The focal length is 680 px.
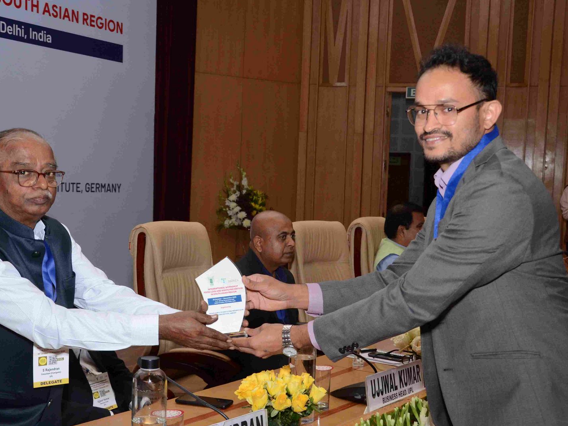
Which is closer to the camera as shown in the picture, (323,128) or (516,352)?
(516,352)

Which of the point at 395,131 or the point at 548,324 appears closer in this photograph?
the point at 548,324

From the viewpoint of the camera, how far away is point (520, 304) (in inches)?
55.6

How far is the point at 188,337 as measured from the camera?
2024mm

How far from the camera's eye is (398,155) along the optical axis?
33.9ft

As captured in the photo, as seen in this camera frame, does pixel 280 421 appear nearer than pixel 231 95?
Yes

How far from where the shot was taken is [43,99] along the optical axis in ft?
18.8

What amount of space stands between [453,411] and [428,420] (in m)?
0.17

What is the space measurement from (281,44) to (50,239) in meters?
7.37

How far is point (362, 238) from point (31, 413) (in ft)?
11.3

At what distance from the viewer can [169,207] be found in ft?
24.8

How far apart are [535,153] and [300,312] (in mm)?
5844

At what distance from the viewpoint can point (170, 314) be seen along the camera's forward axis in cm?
204

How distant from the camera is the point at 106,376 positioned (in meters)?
2.25

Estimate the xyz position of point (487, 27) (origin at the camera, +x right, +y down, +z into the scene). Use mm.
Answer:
(2589, -2365, 8854)

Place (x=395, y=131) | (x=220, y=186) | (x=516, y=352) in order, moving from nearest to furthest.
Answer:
(x=516, y=352), (x=220, y=186), (x=395, y=131)

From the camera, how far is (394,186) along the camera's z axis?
9.98m

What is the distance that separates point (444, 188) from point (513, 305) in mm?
354

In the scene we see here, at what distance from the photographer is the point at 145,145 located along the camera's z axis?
6.99 meters

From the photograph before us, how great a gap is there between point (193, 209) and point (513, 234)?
6801mm

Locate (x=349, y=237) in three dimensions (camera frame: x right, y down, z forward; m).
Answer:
(0.47, 0.18, 5.01)

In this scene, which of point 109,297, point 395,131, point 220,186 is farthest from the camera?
point 395,131

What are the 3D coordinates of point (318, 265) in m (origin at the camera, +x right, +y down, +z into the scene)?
(0.22, 0.34, 4.45)
